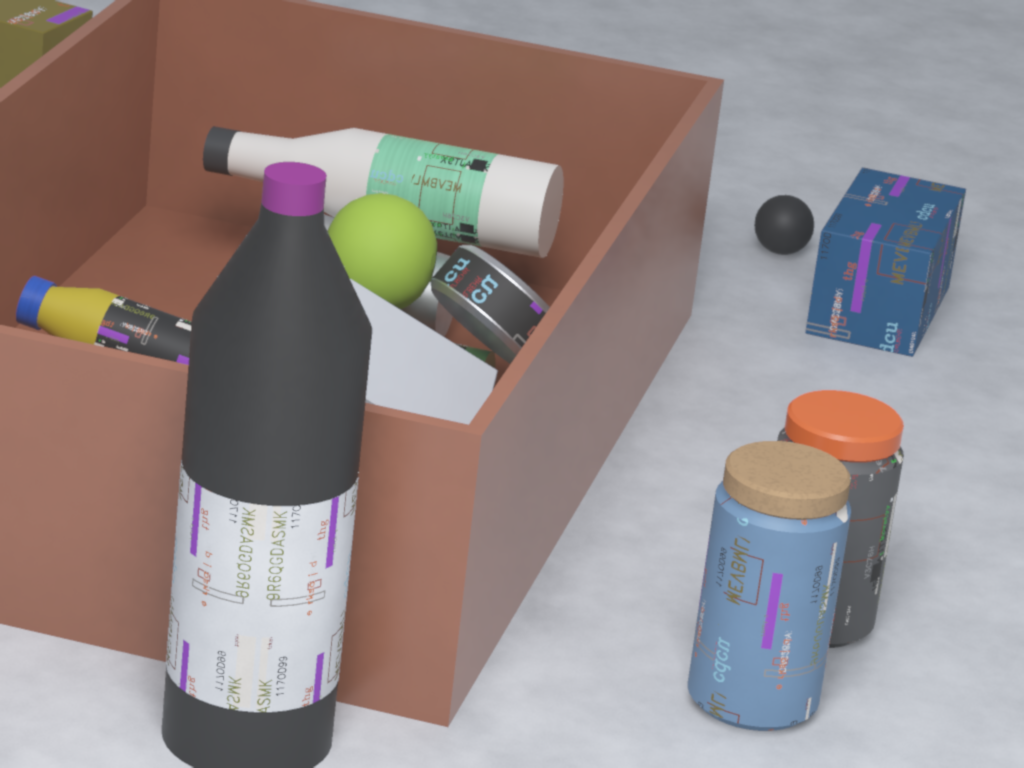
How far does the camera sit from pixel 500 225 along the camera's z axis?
216.8cm

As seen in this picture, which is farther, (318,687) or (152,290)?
(152,290)

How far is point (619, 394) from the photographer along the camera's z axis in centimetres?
209.9

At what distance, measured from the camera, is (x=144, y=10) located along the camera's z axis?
229.7cm

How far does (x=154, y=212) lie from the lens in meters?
2.376

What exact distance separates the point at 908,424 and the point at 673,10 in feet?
2.655

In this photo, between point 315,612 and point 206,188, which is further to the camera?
point 206,188

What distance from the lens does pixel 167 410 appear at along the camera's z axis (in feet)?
5.768

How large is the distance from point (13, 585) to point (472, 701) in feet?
0.829

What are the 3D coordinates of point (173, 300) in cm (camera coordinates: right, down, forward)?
(-22.2, -5.5, 224.2)

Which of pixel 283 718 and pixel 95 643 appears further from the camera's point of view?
pixel 95 643

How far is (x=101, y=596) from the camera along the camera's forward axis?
1.812m

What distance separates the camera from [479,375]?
2014 millimetres

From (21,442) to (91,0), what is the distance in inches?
41.44

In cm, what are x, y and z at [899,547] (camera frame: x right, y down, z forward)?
(23.1, 9.7, 203.4)

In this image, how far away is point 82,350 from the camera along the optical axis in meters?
1.758

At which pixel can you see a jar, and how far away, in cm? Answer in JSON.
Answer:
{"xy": [770, 585], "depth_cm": 177.5}

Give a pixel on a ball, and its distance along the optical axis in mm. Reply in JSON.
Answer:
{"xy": [784, 224], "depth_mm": 2411}

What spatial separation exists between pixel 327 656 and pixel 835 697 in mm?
308
